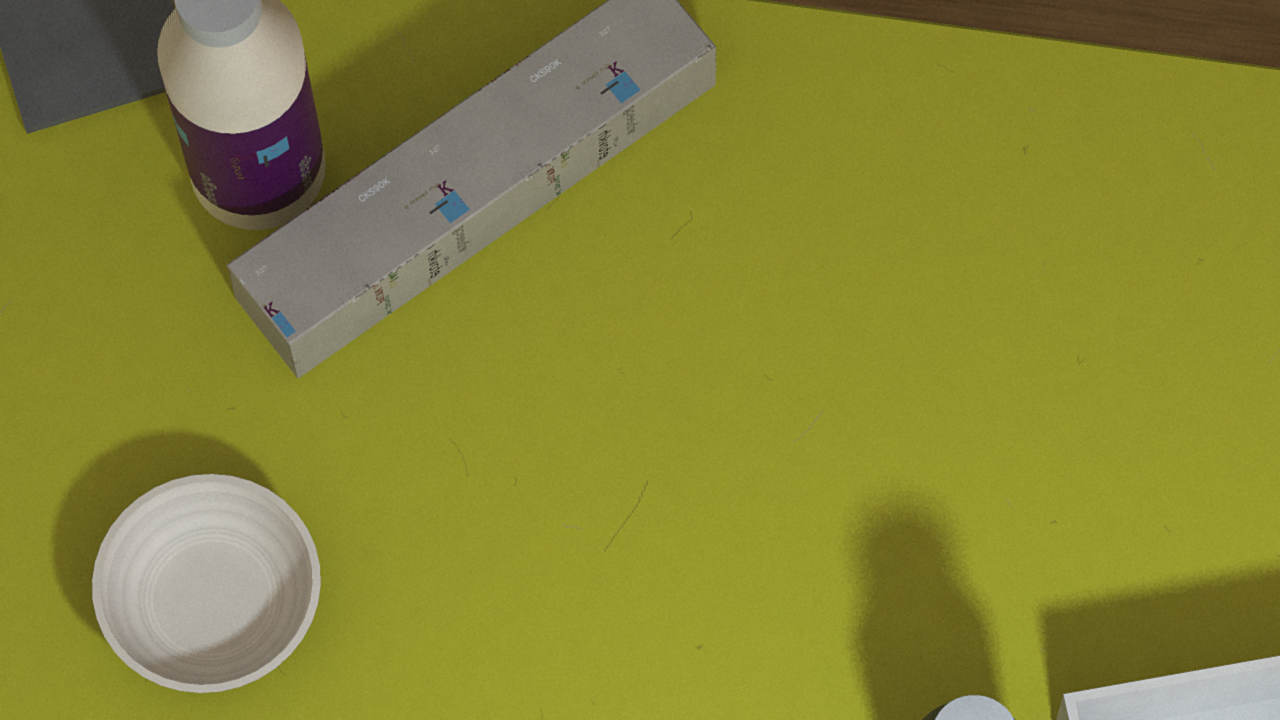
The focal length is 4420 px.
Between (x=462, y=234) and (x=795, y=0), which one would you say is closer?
(x=462, y=234)

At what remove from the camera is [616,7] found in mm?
1686

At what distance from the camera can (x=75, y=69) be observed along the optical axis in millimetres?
1716

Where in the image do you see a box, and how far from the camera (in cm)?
(471,176), 166.3 cm

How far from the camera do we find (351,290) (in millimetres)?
1648

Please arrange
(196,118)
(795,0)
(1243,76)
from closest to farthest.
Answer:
(196,118) → (1243,76) → (795,0)

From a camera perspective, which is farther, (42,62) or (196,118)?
(42,62)

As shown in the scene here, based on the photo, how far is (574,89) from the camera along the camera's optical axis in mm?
1675

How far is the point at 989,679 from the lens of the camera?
1633 mm

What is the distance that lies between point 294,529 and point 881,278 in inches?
9.65

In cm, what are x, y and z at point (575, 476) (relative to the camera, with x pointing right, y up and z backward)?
(-2.4, -4.4, -166.2)

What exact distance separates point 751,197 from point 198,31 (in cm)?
25.1

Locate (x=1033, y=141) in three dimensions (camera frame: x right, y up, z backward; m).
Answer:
(0.152, 0.084, -1.707)

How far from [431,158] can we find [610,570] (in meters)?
0.169

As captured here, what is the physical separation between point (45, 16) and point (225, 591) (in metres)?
0.247

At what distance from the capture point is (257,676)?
1.612 metres

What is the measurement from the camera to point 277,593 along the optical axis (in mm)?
1642

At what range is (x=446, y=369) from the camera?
167.7cm
